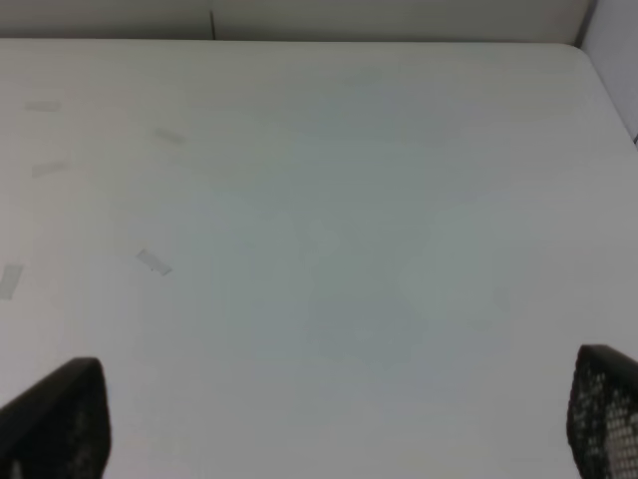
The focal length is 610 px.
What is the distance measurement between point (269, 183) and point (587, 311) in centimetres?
24.0

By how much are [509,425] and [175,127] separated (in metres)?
0.337

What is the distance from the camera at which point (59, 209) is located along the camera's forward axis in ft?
1.389

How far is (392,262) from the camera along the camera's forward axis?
1.368ft

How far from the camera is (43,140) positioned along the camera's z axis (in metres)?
0.485

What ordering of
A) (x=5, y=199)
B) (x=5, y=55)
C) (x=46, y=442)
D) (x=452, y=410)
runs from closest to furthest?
(x=46, y=442)
(x=452, y=410)
(x=5, y=199)
(x=5, y=55)

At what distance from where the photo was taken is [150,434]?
331 millimetres

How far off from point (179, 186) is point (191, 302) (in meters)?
0.109

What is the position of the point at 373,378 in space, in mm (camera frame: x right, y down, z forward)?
(31, 82, 359)

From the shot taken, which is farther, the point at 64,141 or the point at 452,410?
the point at 64,141

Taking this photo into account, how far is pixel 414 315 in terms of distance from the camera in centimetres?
38.9

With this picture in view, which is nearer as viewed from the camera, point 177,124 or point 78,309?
point 78,309

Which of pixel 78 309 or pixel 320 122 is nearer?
pixel 78 309

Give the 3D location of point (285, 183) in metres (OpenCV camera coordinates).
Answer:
(-0.027, -0.044, 0.465)

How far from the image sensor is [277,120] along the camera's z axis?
51.5 centimetres

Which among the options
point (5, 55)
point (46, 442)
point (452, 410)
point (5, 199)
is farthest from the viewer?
point (5, 55)

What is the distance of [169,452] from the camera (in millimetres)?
325

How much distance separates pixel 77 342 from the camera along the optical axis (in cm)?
36.4

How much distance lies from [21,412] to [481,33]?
605mm

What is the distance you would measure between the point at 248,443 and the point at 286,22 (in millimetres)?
415

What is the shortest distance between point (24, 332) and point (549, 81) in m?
0.482

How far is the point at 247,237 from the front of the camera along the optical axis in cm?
42.7

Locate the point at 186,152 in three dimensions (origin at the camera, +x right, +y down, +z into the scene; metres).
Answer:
(-0.107, -0.070, 0.486)
